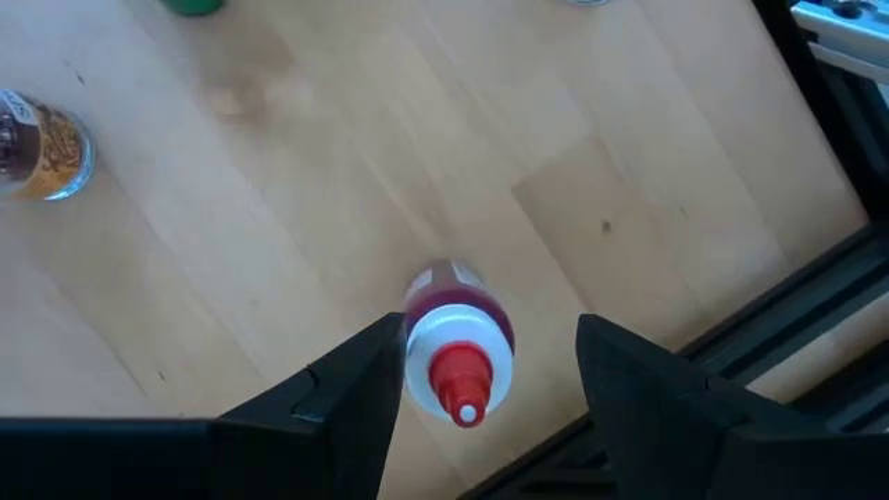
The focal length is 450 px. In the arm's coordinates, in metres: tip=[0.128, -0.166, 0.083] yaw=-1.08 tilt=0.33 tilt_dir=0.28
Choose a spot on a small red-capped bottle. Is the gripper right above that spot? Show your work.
Small red-capped bottle: pixel (457, 349)
Spot straight below the gripper: (490, 332)
Error right in the image ≈ -0.009 m
Error up in the image ≈ -0.003 m
Image right, in the arm's axes = (cos(yaw), sin(yaw)) = (cos(-1.08), sin(-1.08)) = (0.471, -0.882)
Image up, in the arm's axes = (-sin(yaw), cos(yaw)) = (0.882, 0.471)
Move = error right × image right + error up × image up = -0.009 × (0.471, -0.882) + (-0.003) × (0.882, 0.471) = (-0.007, 0.007) m
New position = tip + move = (0.128, -0.166) + (-0.007, 0.007) = (0.121, -0.159) m
Length of the move = √((-0.007)² + 0.007²) = 0.010 m
Lined up (within 0.02 m)? 0.010 < 0.02, so yes
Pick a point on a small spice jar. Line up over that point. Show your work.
Small spice jar: pixel (35, 143)
Spot straight below the gripper: (490, 332)
Error right in the image ≈ -0.156 m
Error up in the image ≈ 0.058 m
Image right, in the arm's axes = (cos(yaw), sin(yaw)) = (cos(-1.08), sin(-1.08)) = (0.471, -0.882)
Image up, in the arm's axes = (-sin(yaw), cos(yaw)) = (0.882, 0.471)
Move = error right × image right + error up × image up = -0.156 × (0.471, -0.882) + 0.058 × (0.882, 0.471) = (-0.022, 0.165) m
New position = tip + move = (0.128, -0.166) + (-0.022, 0.165) = (0.106, -0.001) m
Length of the move = √((-0.022)² + 0.165²) = 0.166 m
Lined up before moving (within 0.02 m)? 0.166 ≥ 0.02, so no
